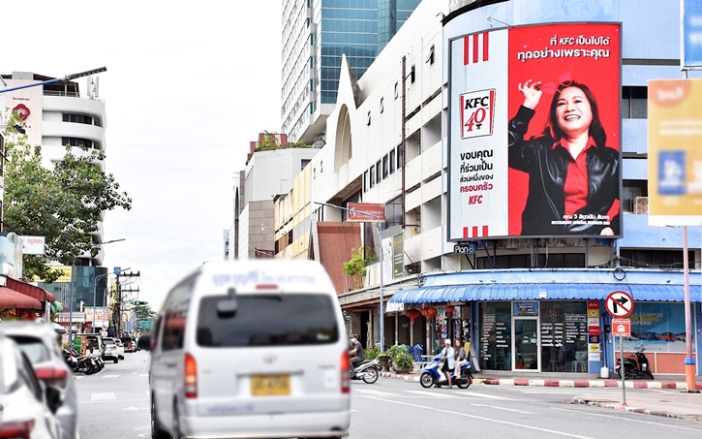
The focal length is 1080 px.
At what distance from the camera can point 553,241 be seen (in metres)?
46.7

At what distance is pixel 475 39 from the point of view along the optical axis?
47.9m

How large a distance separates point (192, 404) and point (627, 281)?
3590cm

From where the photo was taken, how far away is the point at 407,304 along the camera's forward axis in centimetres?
5347

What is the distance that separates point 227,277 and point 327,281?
1.20 m

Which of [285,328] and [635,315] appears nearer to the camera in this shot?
[285,328]

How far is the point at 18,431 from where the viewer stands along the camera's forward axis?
8.18 m

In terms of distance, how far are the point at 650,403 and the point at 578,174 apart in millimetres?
18690

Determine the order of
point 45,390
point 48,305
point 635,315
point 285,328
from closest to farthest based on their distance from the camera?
point 45,390 < point 285,328 < point 635,315 < point 48,305

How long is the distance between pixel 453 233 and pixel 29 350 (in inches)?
1543

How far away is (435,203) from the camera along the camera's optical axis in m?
57.1

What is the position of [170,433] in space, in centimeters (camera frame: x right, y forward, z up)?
(-231, 1392, -275)

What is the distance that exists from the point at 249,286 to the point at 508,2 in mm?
38027

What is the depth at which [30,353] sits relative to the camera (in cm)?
1020

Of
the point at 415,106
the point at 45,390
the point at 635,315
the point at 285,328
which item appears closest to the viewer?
the point at 45,390

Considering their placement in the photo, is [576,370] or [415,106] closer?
[576,370]

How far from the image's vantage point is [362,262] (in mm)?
75250

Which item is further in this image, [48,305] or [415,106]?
[48,305]

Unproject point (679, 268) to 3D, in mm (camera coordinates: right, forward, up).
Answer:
(13824, 45688, -2080)

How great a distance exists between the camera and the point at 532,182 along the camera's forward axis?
46.0 metres

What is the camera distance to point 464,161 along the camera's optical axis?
48406 millimetres

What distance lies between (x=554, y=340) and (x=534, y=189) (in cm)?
641

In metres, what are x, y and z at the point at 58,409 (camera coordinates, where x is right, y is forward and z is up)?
(-2.74, 10.16, -1.78)
